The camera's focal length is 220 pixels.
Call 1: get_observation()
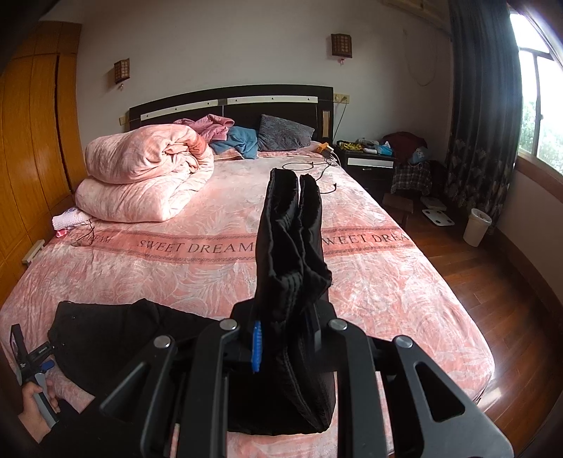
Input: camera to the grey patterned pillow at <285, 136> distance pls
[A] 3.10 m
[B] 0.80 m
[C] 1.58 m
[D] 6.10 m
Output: [C]
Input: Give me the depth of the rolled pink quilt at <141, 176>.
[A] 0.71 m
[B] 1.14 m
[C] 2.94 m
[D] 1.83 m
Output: [A]
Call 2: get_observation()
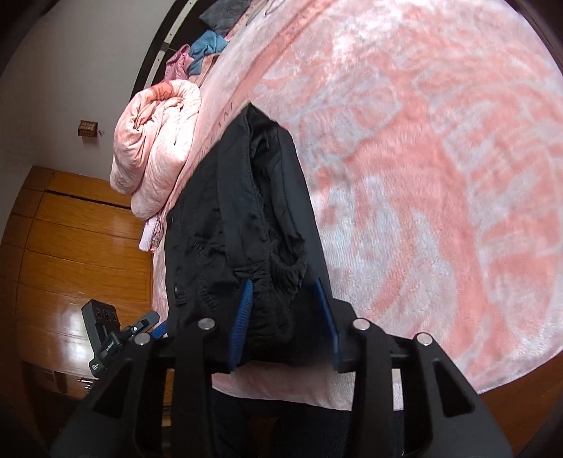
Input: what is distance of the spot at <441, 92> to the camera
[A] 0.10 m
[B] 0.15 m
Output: [A]
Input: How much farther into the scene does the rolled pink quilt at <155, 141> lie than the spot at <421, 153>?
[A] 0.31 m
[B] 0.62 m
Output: [B]
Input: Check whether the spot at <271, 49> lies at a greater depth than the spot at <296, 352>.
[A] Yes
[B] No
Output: [A]
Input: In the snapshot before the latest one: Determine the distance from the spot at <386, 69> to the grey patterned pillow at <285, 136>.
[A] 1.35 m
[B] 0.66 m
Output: [A]
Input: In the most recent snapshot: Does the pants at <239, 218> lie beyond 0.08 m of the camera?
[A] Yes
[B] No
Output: [A]
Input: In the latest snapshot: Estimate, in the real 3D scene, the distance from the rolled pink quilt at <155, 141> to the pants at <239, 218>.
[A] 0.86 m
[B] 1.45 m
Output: [A]
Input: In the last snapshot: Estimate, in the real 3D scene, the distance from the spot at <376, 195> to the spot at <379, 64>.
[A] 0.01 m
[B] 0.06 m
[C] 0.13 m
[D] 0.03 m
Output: [C]
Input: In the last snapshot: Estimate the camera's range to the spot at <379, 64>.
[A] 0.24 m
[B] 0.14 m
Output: [B]
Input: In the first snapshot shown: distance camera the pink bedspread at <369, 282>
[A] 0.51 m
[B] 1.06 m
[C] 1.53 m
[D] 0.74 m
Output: [A]
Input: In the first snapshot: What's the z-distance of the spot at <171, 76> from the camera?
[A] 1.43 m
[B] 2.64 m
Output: [A]
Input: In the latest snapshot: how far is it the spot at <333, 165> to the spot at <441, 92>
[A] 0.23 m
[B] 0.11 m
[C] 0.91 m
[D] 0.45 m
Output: [B]
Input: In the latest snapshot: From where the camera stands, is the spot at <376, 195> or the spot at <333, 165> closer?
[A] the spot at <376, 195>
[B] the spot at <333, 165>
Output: [A]
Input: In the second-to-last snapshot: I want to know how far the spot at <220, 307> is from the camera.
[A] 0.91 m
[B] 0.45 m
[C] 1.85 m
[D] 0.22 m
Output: [B]
